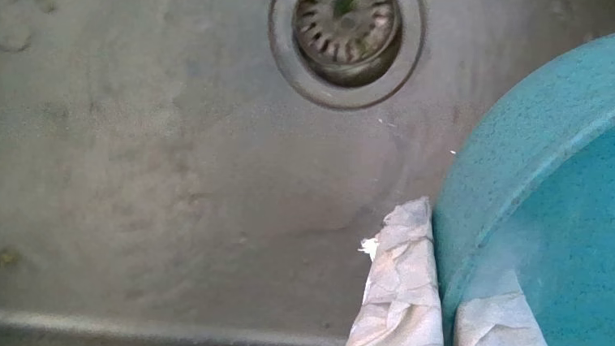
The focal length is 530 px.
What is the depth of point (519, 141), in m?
0.10
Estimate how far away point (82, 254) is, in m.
0.37
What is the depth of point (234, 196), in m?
0.39
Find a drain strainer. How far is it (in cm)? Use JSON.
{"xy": [346, 6], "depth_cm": 36.4}
